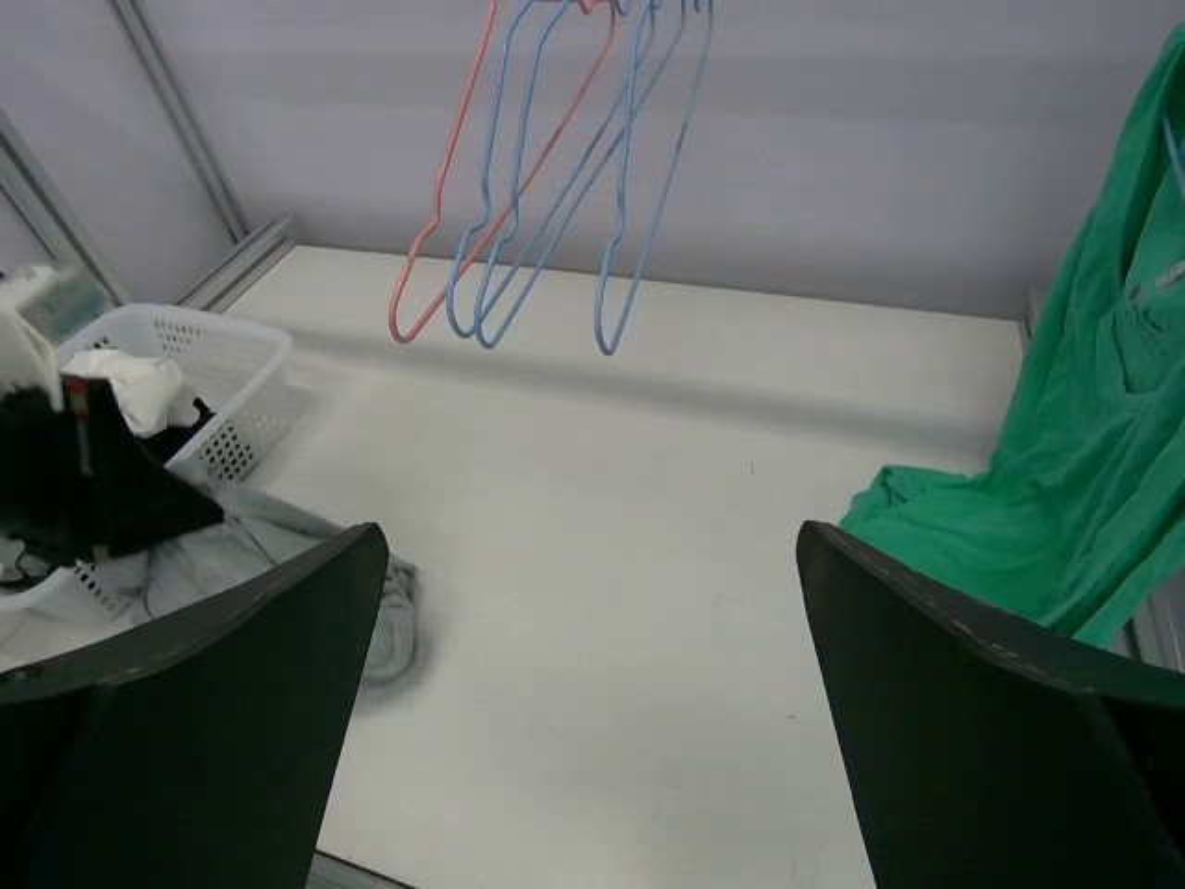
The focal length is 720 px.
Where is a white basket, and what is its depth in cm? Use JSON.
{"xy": [232, 360], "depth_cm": 79.5}
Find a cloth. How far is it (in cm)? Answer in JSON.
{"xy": [154, 397], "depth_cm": 65.2}
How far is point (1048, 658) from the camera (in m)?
0.078
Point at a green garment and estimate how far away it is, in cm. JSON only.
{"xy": [1067, 513], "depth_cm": 49.6}
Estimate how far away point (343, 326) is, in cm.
92.6
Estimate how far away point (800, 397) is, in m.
0.758
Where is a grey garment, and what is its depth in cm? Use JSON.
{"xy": [265, 528], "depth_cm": 48.3}
